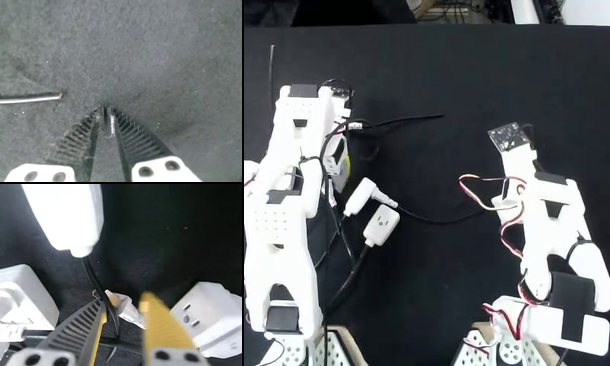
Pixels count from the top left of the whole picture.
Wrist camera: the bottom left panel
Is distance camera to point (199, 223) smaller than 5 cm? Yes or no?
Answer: no
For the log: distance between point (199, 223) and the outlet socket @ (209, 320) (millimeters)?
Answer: Best guess: 57 mm.
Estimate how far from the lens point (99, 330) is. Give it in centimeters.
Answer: Looks like 10.4 cm.
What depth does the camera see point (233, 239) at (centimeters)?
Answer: 9.7 cm, roughly.
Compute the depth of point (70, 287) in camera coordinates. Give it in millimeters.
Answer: 120 mm or so.
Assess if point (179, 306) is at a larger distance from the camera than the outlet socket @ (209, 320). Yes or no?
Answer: yes
